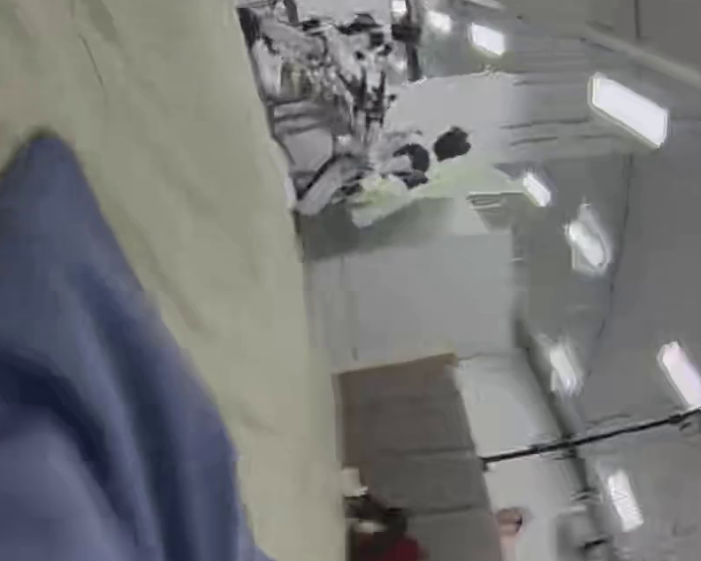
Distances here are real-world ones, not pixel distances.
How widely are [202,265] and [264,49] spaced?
3.681m

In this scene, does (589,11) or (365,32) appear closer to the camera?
(365,32)

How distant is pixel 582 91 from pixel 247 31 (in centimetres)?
453.4

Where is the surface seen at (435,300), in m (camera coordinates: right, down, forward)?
(0.605, 0.131, 3.578)

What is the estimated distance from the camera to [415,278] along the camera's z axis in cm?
350.1

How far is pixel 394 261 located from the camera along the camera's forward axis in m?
3.448

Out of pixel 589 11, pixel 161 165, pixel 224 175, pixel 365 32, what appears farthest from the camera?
pixel 589 11

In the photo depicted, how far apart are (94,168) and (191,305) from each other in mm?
107

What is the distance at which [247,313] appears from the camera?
405 millimetres

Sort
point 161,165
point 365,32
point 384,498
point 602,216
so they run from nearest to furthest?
point 161,165, point 384,498, point 365,32, point 602,216

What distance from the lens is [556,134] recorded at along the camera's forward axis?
20.150 ft

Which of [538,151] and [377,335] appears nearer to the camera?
[377,335]

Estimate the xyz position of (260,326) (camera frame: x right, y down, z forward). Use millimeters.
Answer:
(-82, 42, 452)

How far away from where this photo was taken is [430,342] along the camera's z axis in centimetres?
372.2

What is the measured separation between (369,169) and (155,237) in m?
2.952

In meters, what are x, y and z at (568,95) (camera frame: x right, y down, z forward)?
(2.858, -2.358, 5.937)

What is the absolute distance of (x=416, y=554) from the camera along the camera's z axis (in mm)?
874

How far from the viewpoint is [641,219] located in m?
6.339

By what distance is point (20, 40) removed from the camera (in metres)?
0.124

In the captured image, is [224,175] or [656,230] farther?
[656,230]

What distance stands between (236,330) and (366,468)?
35.44 inches

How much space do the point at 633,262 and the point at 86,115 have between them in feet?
25.507

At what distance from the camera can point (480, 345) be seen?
12.309 ft
